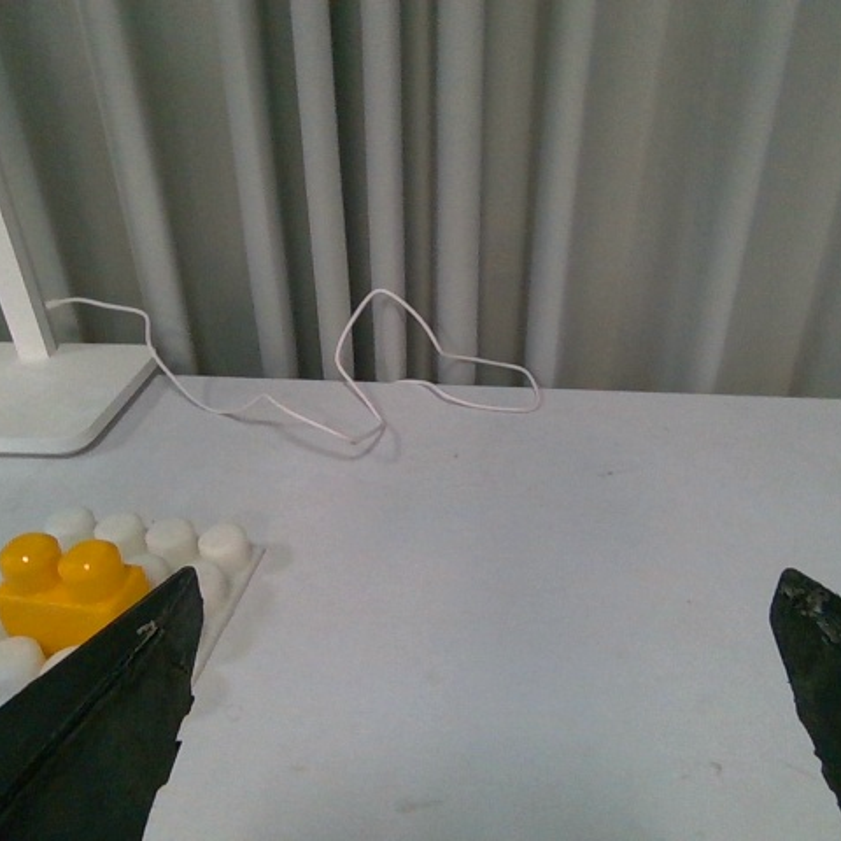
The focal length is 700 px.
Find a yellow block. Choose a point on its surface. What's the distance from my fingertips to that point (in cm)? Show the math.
Where the fingertips would meet: at (470, 586), depth ≈ 10.0 cm
Yellow block: at (55, 596), depth ≈ 31.2 cm
Forward = object depth - fingertip depth = 31.2 - 10.0 = 21.2 cm
Right of the fingertips ≈ -17.0 cm
Down from the fingertips ≈ 5.3 cm
Total distance = sqrt(forward^2 + right^2 + down^2) = sqrt(21.2^2 + (-17.0)^2 + 5.3^2) = 27.7 cm
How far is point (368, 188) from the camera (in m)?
0.540
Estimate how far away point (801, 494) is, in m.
0.451
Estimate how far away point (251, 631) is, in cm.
35.5
